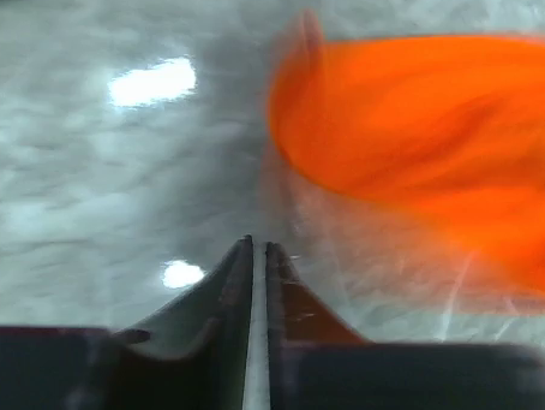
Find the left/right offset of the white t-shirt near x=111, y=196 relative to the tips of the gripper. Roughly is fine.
can't see any white t-shirt
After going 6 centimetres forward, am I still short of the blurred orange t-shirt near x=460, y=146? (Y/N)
N
